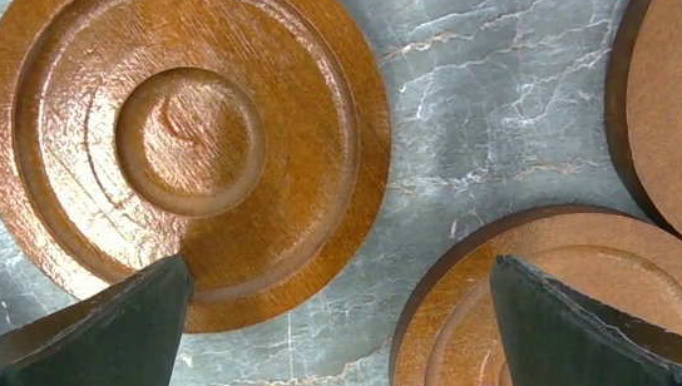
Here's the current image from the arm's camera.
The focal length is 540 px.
the surface at (325, 345) observed depth (millimeters):
171
depth at the surface at (418, 1) (millimeters):
151
the surface at (208, 133) camera range (millimeters):
150
camera range gap the surface at (188, 196) over the surface at (70, 360) (millimeters):
66
range to the surface at (251, 331) (millimeters):
169
